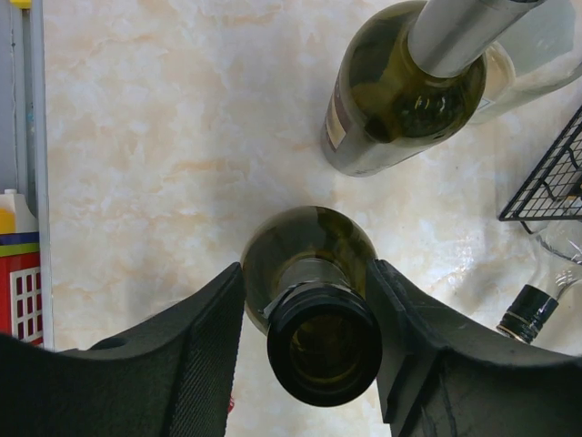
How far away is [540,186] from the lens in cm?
35.3

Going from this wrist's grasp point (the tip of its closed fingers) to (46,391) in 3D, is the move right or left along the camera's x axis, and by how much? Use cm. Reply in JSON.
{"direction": "left", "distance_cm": 3.1}

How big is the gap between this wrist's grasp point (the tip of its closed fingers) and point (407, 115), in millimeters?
93

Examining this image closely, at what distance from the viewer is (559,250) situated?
31.9 cm

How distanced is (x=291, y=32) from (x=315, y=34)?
0.023 metres

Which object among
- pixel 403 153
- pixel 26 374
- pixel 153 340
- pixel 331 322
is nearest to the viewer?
pixel 26 374

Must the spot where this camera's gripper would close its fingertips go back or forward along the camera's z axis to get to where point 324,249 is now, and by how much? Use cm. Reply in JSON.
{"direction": "forward", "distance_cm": 2.3}

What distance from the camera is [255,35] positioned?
1.256ft

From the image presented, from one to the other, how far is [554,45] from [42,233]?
472 mm

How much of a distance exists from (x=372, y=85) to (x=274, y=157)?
0.207 metres

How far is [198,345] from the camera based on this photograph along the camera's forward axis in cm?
8.1

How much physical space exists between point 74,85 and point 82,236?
0.146 metres

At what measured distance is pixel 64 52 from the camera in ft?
1.267

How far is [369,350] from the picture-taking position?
9.4 centimetres

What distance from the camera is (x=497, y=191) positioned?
380mm

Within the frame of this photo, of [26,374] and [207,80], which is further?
[207,80]

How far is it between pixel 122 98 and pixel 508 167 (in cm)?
38.5

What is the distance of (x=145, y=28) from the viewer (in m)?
0.385

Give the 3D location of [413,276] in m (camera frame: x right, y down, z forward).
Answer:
(0.121, 0.057, 0.382)

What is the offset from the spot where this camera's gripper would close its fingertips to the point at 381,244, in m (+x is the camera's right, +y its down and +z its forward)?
(0.082, 0.006, 0.234)

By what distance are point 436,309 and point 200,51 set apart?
363 millimetres

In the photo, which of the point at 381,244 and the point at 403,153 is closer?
the point at 403,153

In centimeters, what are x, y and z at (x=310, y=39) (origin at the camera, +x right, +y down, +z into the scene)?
(1.9, -17.4, 38.2)

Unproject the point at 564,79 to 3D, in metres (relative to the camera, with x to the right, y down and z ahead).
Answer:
(0.187, -0.095, 0.257)

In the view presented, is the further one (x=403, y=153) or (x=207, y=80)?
(x=207, y=80)

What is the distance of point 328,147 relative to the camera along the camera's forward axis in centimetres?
33.8

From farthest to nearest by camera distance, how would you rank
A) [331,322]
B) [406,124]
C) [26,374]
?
[406,124] > [331,322] > [26,374]
